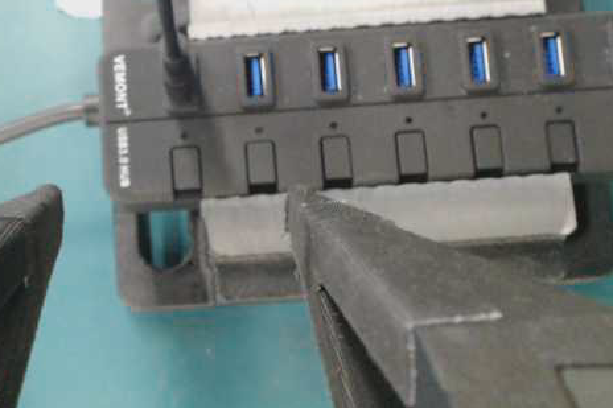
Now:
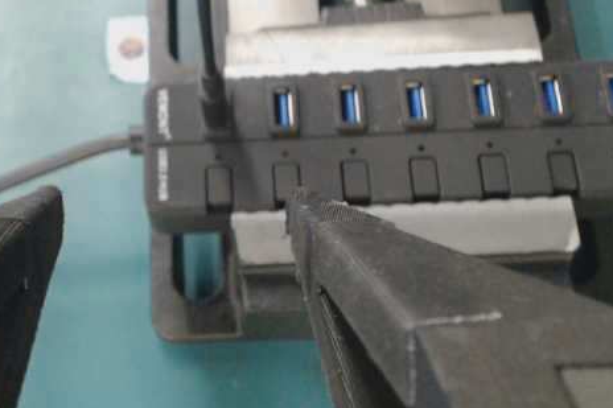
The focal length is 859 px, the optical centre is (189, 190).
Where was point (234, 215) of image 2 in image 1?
[204, 202]
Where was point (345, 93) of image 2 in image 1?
[325, 55]
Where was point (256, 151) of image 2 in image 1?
[227, 127]
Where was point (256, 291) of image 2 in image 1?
[230, 279]
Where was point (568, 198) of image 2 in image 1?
[566, 175]
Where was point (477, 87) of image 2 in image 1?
[471, 46]
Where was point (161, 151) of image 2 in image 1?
[121, 129]
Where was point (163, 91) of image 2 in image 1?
[119, 58]
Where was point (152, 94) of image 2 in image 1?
[107, 61]
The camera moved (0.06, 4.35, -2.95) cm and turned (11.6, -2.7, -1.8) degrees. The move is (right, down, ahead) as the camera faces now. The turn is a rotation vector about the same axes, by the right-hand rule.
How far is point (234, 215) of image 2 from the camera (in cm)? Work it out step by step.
Match in image 1: (204, 202)
Lens distortion: small
Corrected for the turn = (204, 202) rotated by (-11.6, 2.7, 1.8) degrees = (242, 380)
Disparity in y = 380 - 215 = 165 px
Pixels from centre = 380 - 190 = 190 px
Depth = (focal length * move down - pixels from centre * move ahead) / disparity = (859 * 4.35 - 190 * (-2.95)) / 165 = (3736.65 - (-560.5)) / 165 = 4297.15 / 165 = 26.0 cm
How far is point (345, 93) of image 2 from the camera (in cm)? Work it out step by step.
Match in image 1: (325, 55)
Lens distortion: small
Corrected for the turn = (325, 55) rotated by (-11.6, 2.7, 1.8) degrees = (367, 235)
Disparity in y = 235 - 93 = 142 px
Pixels from centre = 235 - 190 = 45 px
Depth = (focal length * move down - pixels from centre * move ahead) / disparity = (859 * 4.35 - 45 * (-2.95)) / 142 = (3736.65 - (-132.75)) / 142 = 3869.4 / 142 = 27.2 cm
